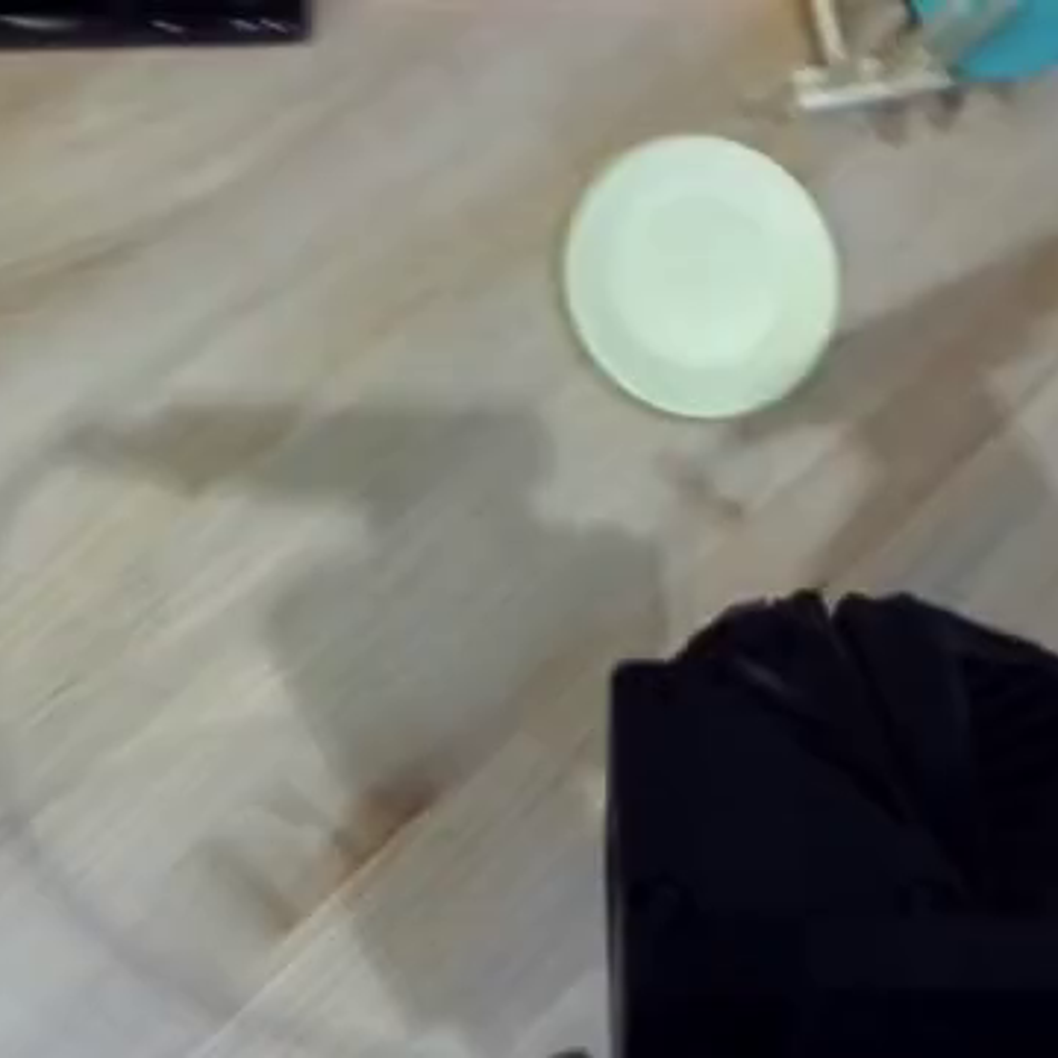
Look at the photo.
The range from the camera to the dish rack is 443 mm.
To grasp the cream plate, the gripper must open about 118 mm.
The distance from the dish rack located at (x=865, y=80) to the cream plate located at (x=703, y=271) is 106 mm.
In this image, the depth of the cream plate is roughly 436 mm.
